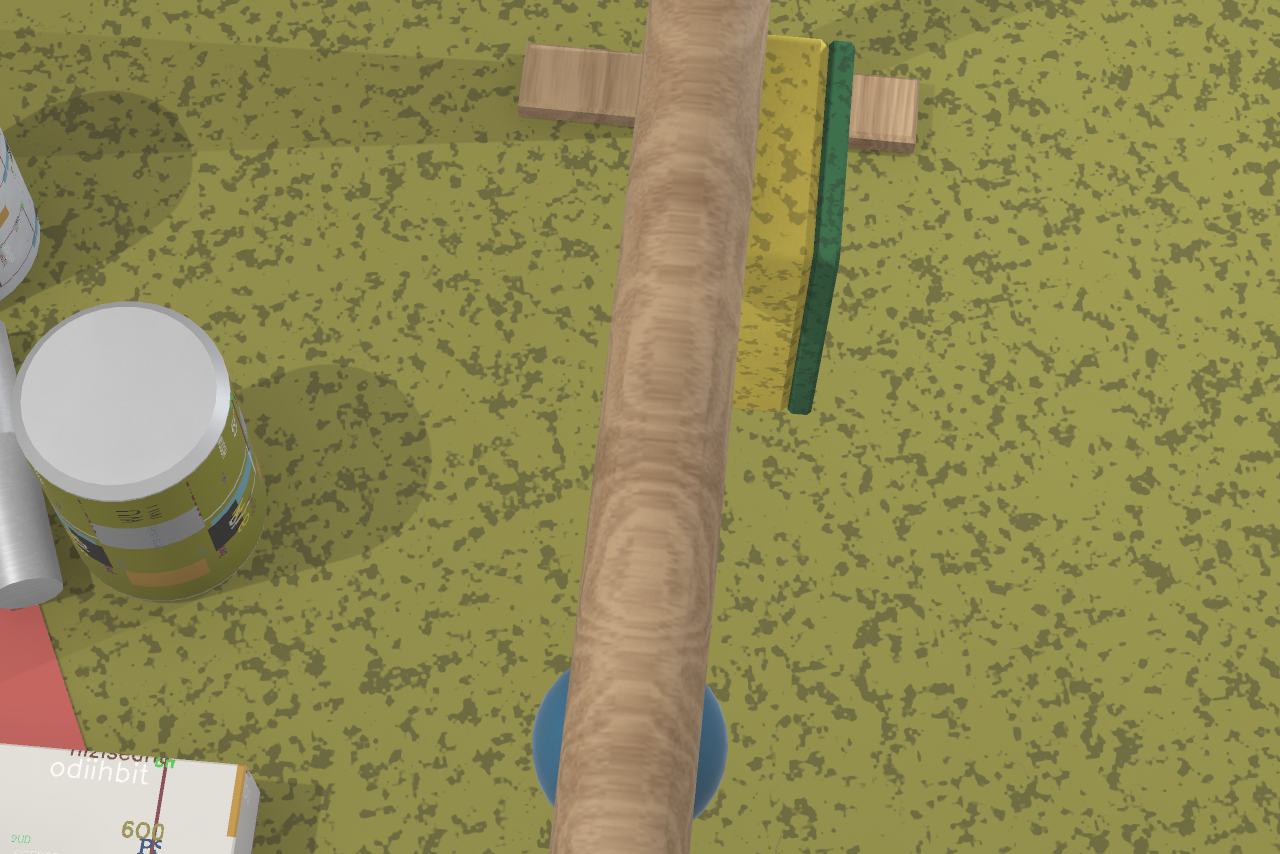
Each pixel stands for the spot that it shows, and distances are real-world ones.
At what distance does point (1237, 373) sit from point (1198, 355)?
0.016m

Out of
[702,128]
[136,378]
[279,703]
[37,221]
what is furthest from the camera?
[37,221]

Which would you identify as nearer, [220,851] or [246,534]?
[220,851]

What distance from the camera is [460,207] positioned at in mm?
1008

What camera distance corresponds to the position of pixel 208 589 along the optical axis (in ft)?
3.079

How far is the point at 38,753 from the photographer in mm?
876

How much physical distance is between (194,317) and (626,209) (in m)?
0.468

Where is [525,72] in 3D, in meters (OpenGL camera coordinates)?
(-0.046, 0.143, -1.020)

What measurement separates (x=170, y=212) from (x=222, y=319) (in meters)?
0.053

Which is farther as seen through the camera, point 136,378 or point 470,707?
point 470,707

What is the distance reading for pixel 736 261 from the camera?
54.3cm

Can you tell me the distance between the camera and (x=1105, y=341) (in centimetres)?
98.9

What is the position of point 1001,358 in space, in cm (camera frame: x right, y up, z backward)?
(14.1, 2.7, -98.5)

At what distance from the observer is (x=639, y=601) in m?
0.506

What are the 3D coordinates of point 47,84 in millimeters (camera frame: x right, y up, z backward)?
(-241, 139, -1028)

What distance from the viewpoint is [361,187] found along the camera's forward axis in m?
1.011

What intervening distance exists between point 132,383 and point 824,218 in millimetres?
360

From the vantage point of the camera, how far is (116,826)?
866 millimetres

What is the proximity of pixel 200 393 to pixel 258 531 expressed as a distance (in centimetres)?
10.1

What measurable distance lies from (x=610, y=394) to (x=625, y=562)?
0.040 metres

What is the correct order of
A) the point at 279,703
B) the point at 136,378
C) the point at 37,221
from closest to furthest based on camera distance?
the point at 136,378, the point at 279,703, the point at 37,221

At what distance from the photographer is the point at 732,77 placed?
1.823 ft

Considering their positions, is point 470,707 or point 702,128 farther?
point 470,707
